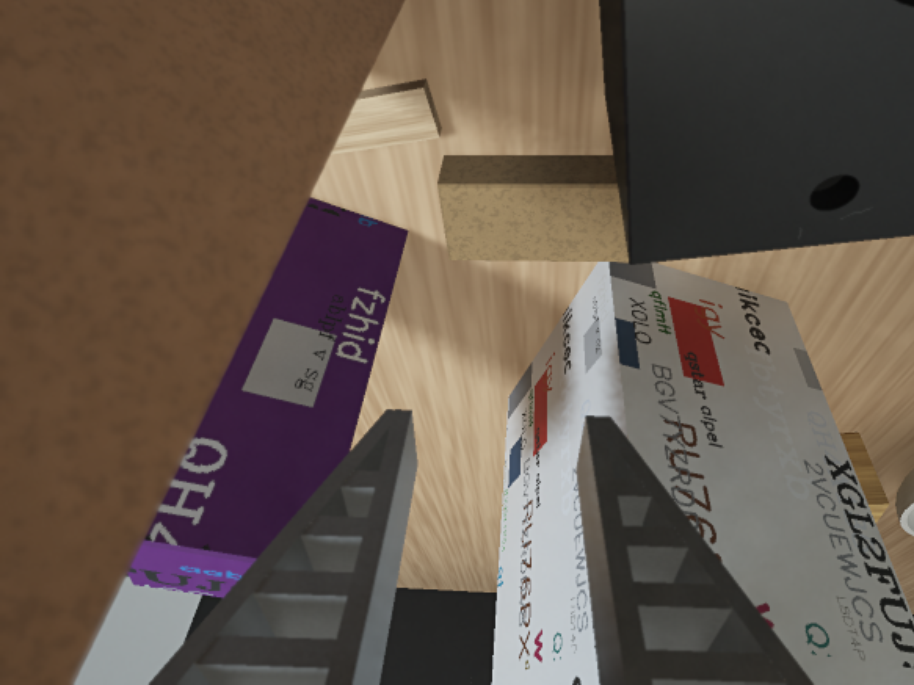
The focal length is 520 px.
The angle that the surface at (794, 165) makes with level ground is 0°.
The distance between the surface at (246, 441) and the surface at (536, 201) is 10 cm.
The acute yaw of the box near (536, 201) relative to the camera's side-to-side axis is 6°.
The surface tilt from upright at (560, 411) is 0°.
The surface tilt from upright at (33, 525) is 0°.
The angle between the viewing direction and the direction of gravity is 53°.
